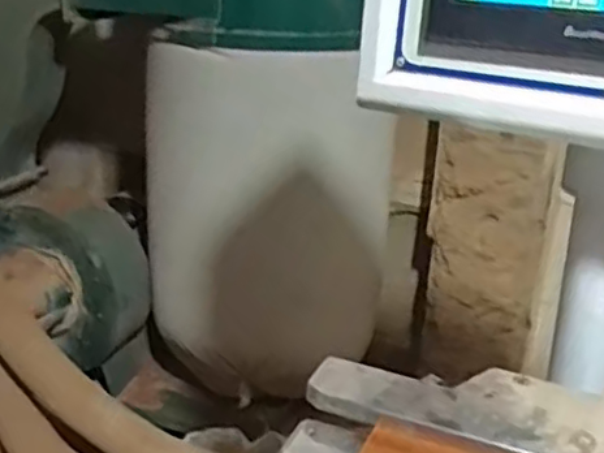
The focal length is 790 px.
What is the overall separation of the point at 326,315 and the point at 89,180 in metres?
1.102

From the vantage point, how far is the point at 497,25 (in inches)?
26.01

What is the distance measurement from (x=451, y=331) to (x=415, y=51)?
1.531 m

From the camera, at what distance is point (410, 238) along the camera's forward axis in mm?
2397

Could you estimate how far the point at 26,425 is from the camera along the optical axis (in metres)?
1.725

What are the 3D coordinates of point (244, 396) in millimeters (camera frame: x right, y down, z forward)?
(-146, 427, 1976)

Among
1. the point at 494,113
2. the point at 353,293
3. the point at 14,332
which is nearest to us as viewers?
the point at 494,113

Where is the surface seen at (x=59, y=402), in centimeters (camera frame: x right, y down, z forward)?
(-53.9, 39.2, 172.9)

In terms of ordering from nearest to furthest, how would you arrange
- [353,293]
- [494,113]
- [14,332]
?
[494,113] < [14,332] < [353,293]

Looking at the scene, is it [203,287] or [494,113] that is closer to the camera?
[494,113]

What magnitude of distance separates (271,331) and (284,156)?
1.437 ft

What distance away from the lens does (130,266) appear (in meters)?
1.999

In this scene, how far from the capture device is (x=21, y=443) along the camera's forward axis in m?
1.710

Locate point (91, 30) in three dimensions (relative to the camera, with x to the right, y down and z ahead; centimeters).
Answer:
(-62.5, -58.2, 231.9)

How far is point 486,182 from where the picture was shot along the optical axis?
202.3cm

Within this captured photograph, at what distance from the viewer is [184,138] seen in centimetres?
179.8

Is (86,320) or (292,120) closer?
(292,120)

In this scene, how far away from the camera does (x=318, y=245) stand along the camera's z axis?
1837mm

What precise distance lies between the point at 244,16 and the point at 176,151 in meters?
0.351

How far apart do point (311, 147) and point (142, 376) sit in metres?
0.848

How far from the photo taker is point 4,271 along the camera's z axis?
1.818 m

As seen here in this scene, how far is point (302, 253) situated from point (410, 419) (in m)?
1.230
